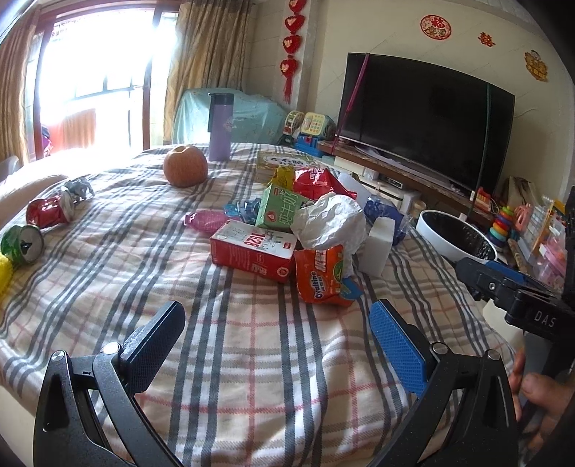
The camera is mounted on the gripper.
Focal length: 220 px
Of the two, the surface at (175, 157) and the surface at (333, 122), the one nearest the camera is the surface at (175, 157).
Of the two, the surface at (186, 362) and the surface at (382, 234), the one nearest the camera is the surface at (186, 362).
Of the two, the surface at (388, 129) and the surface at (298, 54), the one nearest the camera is the surface at (388, 129).
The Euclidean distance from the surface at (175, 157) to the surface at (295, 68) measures six feet.
